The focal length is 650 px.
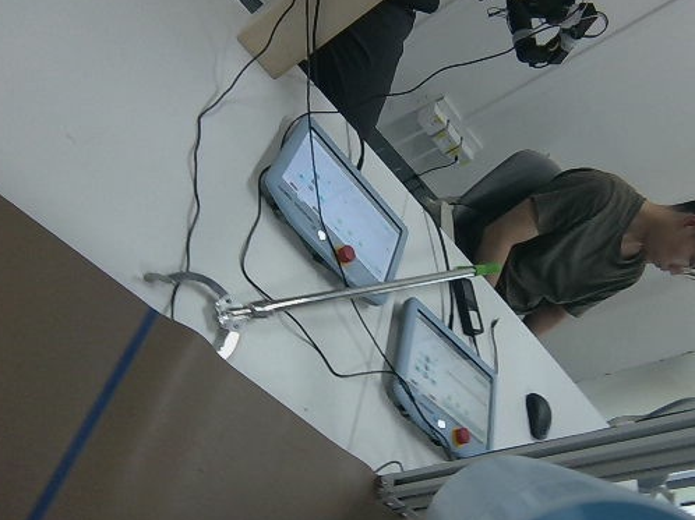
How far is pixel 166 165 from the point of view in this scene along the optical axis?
872 millimetres

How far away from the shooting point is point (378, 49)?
1404 mm

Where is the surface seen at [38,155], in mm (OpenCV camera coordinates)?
(-337, -114, 734)

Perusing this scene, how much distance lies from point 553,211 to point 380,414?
0.885 metres

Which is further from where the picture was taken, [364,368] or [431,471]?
[364,368]

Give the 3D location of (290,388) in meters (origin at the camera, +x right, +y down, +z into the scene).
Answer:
(-0.078, 0.177, 0.894)

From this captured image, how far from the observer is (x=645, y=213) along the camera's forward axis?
5.533 feet

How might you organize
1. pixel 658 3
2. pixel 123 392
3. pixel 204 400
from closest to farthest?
pixel 123 392, pixel 204 400, pixel 658 3

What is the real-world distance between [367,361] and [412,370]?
9.0 centimetres

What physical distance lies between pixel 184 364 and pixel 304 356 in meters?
0.317

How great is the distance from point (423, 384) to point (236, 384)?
49.3cm

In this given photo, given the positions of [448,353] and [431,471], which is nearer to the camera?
[431,471]

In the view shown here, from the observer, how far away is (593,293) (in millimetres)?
1847

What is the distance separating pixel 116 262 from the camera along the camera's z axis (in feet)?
2.484

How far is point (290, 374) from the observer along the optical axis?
904mm

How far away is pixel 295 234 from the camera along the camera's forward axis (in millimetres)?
1023

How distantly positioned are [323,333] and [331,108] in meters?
0.464

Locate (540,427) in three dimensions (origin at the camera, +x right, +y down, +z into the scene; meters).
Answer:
(0.431, 0.373, 1.414)

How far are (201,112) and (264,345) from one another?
353 millimetres

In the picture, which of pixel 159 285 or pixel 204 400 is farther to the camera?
pixel 159 285

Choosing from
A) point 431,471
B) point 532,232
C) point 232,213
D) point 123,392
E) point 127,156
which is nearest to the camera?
point 123,392

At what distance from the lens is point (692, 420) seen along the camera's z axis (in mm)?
585

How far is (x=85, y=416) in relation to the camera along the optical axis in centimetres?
55.3
